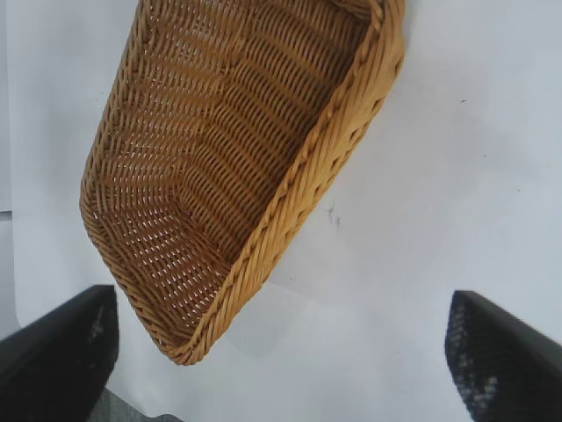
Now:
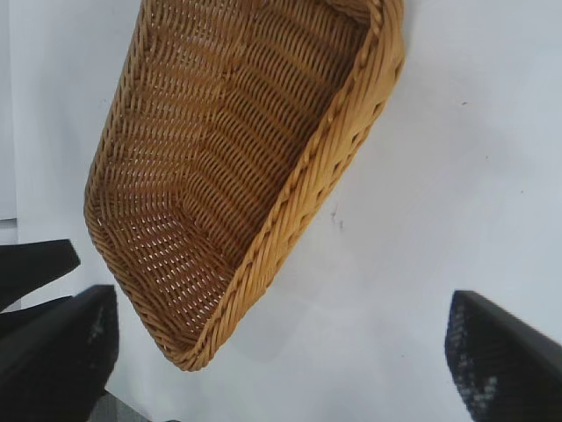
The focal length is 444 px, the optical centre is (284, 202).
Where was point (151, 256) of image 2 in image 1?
[147, 250]
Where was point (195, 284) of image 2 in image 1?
[191, 279]
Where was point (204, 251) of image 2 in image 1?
[200, 246]
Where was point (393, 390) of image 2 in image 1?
[388, 387]
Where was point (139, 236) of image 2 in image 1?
[135, 230]
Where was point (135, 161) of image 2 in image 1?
[132, 154]
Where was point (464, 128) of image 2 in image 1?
[462, 126]
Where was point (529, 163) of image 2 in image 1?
[528, 162]
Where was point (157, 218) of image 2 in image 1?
[154, 212]
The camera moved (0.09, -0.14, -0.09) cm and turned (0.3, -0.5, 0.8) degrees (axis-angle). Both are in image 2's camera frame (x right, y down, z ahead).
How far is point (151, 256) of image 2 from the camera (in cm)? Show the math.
Same point in image 1: (147, 250)
Lens distortion: small
With the camera's turn undone = (147, 250) rotated by (-0.3, 0.5, -0.8) degrees = (152, 254)
Shift in y = 254 - 256 = -2 px, too small to triangulate
Depth ≈ 37.7 cm
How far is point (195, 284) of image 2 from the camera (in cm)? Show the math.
Same point in image 1: (191, 279)
Lens distortion: small
With the camera's turn undone = (191, 279) rotated by (-0.3, 0.5, -0.8) degrees = (196, 283)
Shift in x = 196 - 195 = 1 px, too small to triangulate
Depth ≈ 36.8 cm
